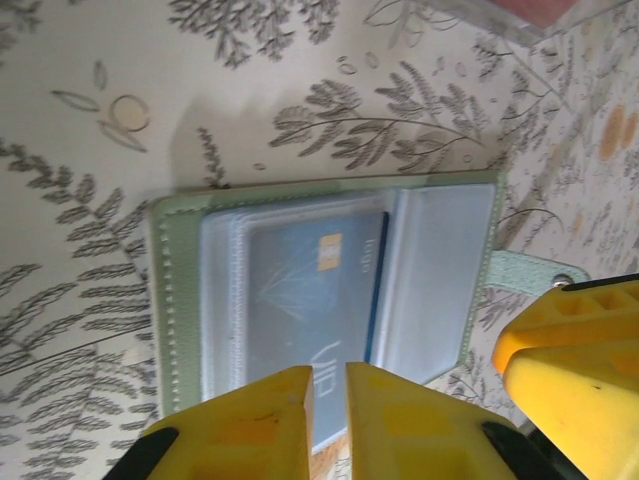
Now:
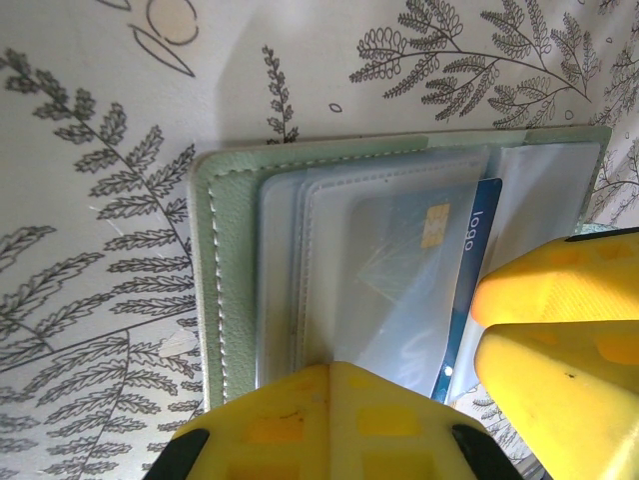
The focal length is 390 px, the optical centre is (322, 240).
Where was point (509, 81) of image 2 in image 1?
[408, 136]
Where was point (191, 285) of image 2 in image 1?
[147, 306]
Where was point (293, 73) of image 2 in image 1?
[223, 144]
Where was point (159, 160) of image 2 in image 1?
[120, 212]
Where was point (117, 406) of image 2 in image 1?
[86, 407]
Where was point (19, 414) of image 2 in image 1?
[6, 413]
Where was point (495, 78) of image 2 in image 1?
[395, 135]
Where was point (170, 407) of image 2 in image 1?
[131, 409]
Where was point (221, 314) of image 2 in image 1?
[172, 329]
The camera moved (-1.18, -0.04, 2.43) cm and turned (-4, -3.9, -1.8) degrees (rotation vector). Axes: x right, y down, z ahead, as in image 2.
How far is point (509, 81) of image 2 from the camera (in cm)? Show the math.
Match in image 1: (408, 136)
Lens distortion: small
With the camera's turn undone = (408, 136) rotated by (4, 3.9, 1.8) degrees = (442, 107)
Disparity in x = 442 − 509 = -67 px
Pixels from centre = 442 − 322 = 120 px
Depth = (focal length × move right − pixels from centre × move ahead) / disparity = (390 × (-1.18) − 120 × 2.43) / (-67) = (-460.2 − 291.6) / (-67) = -751.8 / (-67) = 11.2 cm
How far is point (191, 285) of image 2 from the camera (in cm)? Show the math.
Match in image 1: (147, 306)
Lens distortion: small
With the camera's turn undone = (147, 306) rotated by (4, 3.9, 1.8) degrees = (178, 272)
Disparity in x = 178 − 191 = -13 px
Pixels from centre = 178 − 322 = -144 px
Depth = (focal length × move right − pixels from centre × move ahead) / disparity = (390 × (-1.18) − (-144) × 2.43) / (-13) = (-460.2 − (-349.92)) / (-13) = -110.28 / (-13) = 8.5 cm
